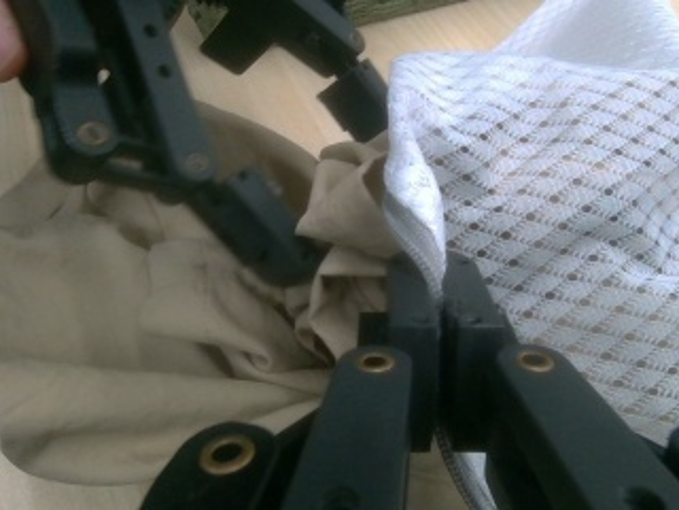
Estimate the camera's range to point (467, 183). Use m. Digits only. 0.143
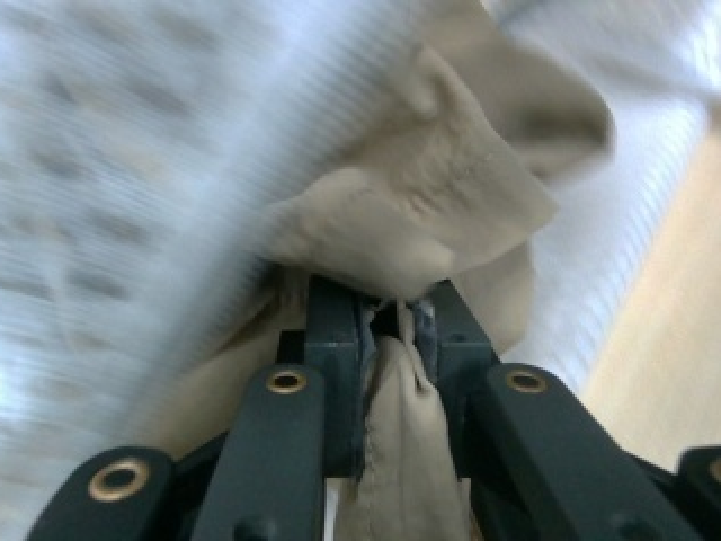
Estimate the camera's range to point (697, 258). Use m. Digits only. 0.171
